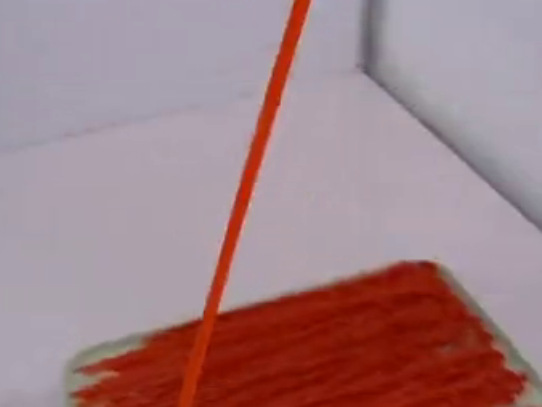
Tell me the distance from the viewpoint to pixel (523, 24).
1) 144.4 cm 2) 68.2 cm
2)
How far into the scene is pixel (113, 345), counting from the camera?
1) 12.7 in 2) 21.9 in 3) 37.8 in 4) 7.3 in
2)
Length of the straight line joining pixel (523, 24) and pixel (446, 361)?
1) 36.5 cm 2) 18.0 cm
1)
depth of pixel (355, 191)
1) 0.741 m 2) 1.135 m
1)
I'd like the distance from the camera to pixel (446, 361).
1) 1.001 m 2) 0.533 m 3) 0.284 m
2)
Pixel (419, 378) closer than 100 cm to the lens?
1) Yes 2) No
1)
